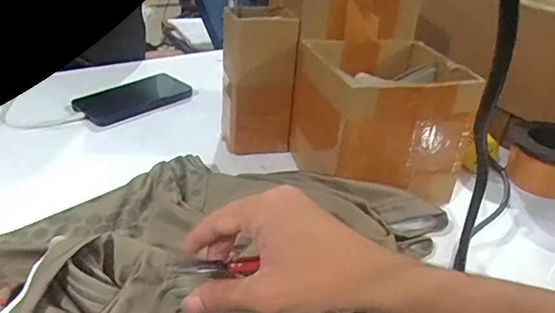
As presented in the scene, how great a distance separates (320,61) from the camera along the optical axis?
535mm

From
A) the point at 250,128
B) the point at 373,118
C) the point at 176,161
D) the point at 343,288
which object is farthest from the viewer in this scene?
the point at 250,128

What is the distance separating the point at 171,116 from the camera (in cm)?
70.9

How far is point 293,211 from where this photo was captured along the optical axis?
33.7cm

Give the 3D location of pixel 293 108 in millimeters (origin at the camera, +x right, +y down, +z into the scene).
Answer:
(20, -59, 621)

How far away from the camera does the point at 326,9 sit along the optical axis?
587 mm

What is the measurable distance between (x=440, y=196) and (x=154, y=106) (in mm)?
424

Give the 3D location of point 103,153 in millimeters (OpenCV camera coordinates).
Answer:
(-221, -4, 638)

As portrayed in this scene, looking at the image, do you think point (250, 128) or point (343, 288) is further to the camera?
point (250, 128)

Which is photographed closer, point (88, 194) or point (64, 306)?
point (64, 306)

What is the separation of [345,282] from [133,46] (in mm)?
693

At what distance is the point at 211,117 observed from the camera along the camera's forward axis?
2.312 ft

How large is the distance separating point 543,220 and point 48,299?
20.12 inches

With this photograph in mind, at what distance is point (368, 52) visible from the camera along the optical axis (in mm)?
628

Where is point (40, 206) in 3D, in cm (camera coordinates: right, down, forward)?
(-26.6, 5.6, 56.4)

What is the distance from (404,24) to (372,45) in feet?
0.19

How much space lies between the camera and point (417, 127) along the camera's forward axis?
50.6 cm

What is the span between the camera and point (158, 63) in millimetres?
877

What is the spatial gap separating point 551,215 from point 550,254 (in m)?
0.07

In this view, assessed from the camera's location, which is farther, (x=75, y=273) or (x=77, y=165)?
(x=77, y=165)

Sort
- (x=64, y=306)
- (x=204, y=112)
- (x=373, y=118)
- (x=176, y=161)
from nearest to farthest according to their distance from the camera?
(x=64, y=306)
(x=373, y=118)
(x=176, y=161)
(x=204, y=112)

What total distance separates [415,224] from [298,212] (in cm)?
22.6

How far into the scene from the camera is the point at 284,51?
60.0 centimetres
